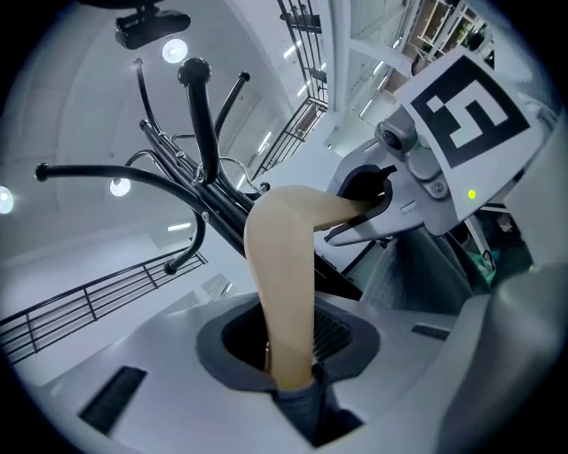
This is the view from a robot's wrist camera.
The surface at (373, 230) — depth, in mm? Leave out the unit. 110
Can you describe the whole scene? A fisheye view looks up into a bright, high-ceilinged white room with round lights and dark railings. A black stand with curved, knob-tipped arms rises behind a bent, smooth piece in the centre. Grey hardware surrounds the view, with a printed square marker at the upper right.
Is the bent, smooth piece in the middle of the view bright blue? No, it's beige.
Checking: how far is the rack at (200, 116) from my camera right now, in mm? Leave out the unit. 69
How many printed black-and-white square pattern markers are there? One.
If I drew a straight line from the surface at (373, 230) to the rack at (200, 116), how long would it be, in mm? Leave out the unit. 168
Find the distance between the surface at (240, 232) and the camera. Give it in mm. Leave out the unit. 140
